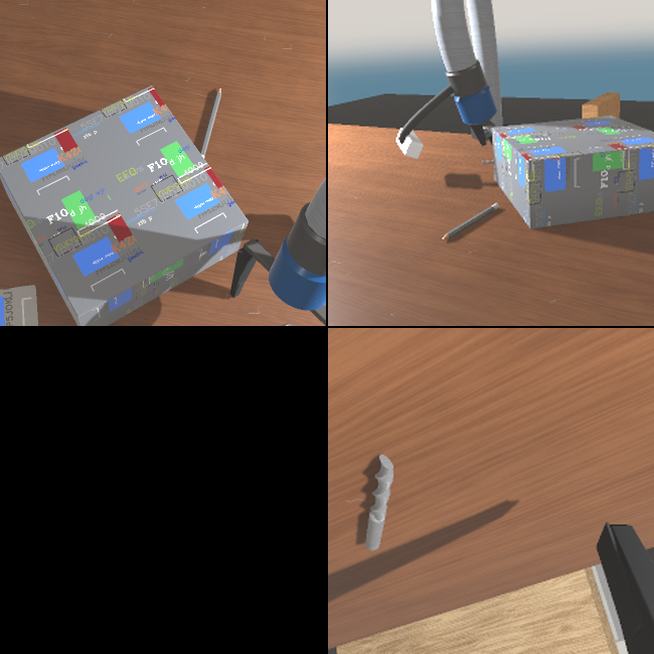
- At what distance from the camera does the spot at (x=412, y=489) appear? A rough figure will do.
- 6 in
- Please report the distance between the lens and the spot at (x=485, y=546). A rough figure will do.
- 8 in
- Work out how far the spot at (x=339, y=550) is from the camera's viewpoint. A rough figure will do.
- 7 in
